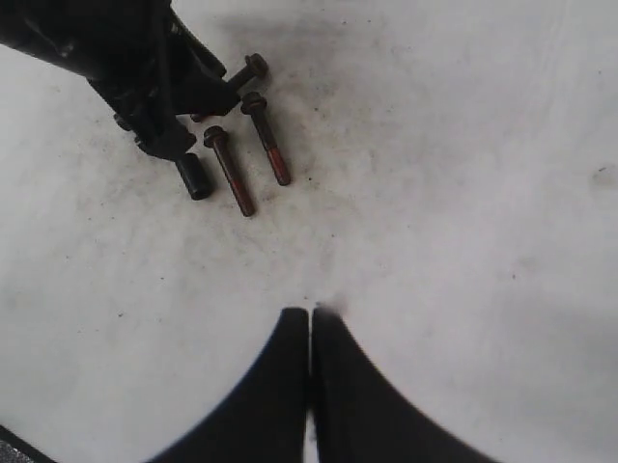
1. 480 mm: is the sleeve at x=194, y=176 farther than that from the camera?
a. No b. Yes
a.
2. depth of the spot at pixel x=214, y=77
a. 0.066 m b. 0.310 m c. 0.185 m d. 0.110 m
b.
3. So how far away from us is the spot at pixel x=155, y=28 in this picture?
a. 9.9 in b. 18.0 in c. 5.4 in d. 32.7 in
a.
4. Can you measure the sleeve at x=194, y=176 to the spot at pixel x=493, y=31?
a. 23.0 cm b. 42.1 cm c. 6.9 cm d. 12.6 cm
a.
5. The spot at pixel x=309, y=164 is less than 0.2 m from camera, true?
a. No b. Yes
a.
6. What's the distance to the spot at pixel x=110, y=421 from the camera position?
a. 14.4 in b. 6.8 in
a.
